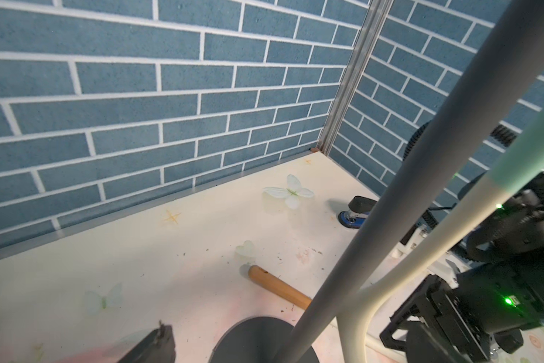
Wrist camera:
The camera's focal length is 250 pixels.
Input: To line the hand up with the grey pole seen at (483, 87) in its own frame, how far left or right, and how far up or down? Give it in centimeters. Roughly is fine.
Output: Right by 6 cm and up by 8 cm
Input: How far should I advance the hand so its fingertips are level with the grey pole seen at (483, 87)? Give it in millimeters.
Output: Approx. 24 mm
